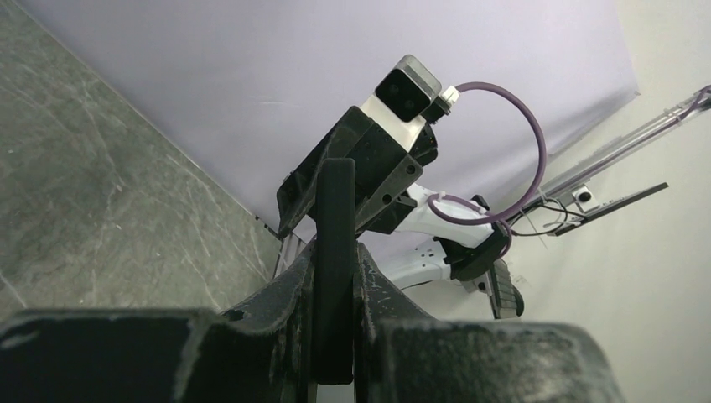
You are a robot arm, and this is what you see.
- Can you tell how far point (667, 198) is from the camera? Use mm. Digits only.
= 1108
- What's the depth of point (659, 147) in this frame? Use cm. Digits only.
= 101.3
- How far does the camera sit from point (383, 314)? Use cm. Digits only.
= 7.7
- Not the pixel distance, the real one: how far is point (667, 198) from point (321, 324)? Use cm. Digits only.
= 140.7
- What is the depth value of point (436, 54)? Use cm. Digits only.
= 73.1
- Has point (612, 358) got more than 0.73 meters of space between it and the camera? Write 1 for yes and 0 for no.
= 1
